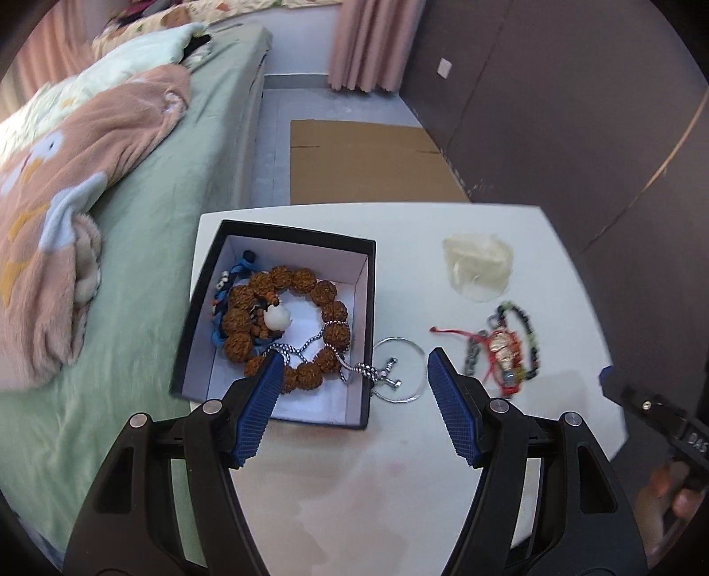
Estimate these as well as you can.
Quick one: depth of the black jewelry box at pixel [283, 234]?
(A) 290 millimeters
(B) 175 millimeters
-> B
What depth does the camera see the pale sheer pouch at pixel [479, 266] at?
(A) 236 millimeters
(B) 72 millimeters
(C) 131 millimeters
-> A
Determine whether the green sheet at pixel [156, 199] is positioned at a distance of less than 500 millimeters from the camera.
(A) Yes
(B) No
-> A
Could you estimate how far the white table at pixel [399, 479] is from the camera?
(A) 101 millimeters
(B) 156 millimeters
-> B
Please report the distance between the lens and the surface at [251, 213].
(A) 365 millimeters
(B) 243 millimeters
-> B
The green sheet at pixel [156, 199] and the black jewelry box at pixel [283, 234]: distance?
(A) 142 millimeters
(B) 100 millimeters
(C) 200 millimeters
-> C
depth check: the surface at [508, 149] beyond the surface at [191, 103]?
(A) Yes
(B) No
-> A
